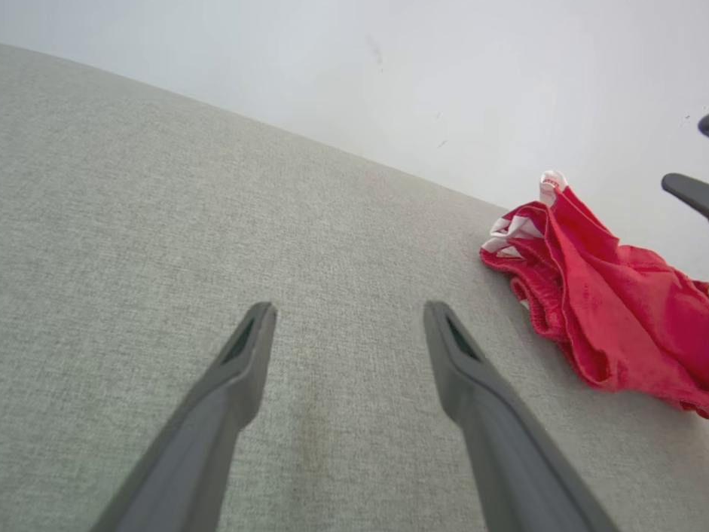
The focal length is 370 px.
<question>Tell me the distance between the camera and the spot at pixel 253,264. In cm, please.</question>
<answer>18.7cm</answer>
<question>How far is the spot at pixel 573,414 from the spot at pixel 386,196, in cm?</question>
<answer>19.6cm</answer>
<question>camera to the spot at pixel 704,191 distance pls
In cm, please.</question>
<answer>18.0cm</answer>
